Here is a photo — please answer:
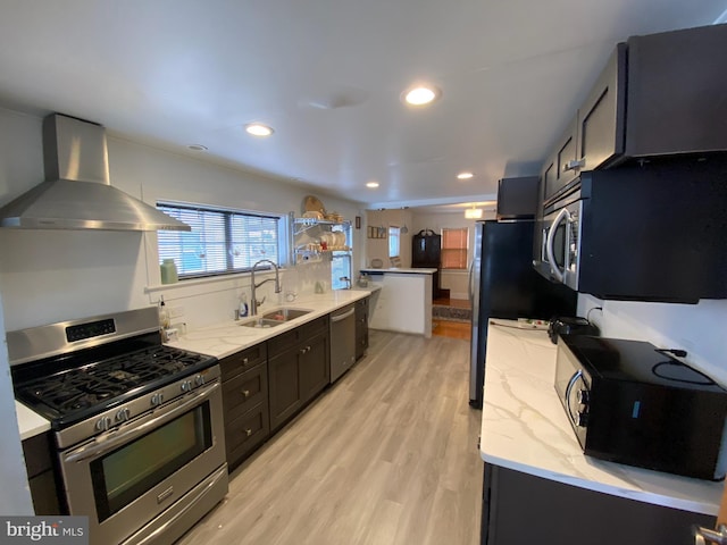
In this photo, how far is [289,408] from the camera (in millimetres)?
2459

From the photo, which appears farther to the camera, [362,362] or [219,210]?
[362,362]

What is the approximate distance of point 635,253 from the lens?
872mm

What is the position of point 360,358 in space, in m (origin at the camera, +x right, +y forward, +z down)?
(-0.04, 3.90, 1.13)

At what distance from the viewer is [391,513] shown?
1.70m

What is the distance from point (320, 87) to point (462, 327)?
4.96 m

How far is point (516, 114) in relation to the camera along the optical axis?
59.7 inches

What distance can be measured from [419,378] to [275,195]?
8.45 feet

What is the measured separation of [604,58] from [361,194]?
3.12 metres

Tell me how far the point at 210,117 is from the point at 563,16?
60.9 inches

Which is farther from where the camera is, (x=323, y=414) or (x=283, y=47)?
(x=323, y=414)

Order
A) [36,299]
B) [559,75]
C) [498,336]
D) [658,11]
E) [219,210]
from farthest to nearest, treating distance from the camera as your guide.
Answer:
[219,210] → [498,336] → [36,299] → [559,75] → [658,11]

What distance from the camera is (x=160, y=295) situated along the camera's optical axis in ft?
6.85

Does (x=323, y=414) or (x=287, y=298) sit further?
(x=287, y=298)

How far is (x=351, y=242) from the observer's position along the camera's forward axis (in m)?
4.80

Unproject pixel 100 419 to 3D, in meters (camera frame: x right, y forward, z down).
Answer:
(-1.08, 1.22, 0.61)

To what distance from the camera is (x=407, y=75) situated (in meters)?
1.17

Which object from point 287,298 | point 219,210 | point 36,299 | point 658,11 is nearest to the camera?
point 658,11

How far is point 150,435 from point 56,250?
1110mm

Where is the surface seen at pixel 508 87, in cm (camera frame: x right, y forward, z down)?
(62, 126, -79)

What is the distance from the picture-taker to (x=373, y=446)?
2.26m

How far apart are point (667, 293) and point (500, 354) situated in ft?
3.58

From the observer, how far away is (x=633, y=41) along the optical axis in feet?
2.49
